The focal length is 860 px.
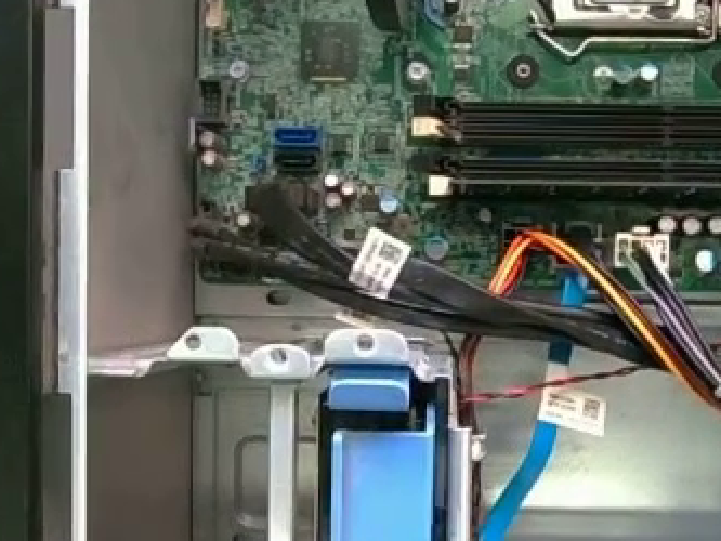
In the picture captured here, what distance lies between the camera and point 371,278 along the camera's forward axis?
252 millimetres

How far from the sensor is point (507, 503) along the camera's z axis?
271mm

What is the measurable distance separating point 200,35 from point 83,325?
0.182m

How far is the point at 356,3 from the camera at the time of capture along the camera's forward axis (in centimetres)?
32.3

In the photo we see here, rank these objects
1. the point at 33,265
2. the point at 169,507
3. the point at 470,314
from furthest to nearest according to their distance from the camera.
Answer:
the point at 169,507 > the point at 470,314 > the point at 33,265

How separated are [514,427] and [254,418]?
0.101m

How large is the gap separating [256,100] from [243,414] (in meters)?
0.119

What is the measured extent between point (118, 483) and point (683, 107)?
0.751ft

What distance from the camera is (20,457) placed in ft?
0.547

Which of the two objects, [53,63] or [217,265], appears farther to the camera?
[217,265]

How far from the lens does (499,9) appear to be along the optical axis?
0.318 m

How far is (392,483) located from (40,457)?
70 millimetres

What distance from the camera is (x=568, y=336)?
0.853 feet

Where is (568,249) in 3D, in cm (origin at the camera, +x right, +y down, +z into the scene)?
(6.7, -0.6, 27.3)

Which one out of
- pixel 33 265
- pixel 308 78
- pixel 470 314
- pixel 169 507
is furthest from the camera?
pixel 308 78

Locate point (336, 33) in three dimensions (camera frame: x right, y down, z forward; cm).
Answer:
(-0.8, -8.6, 32.2)

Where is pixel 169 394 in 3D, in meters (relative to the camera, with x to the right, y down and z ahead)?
(-0.067, 0.044, 0.307)

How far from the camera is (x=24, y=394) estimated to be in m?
0.167

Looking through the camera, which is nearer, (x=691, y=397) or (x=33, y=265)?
(x=33, y=265)

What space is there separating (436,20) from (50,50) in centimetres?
16.6

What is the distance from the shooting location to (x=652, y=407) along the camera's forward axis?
325 millimetres

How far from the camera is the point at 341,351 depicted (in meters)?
0.177

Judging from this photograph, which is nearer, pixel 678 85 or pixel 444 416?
pixel 444 416
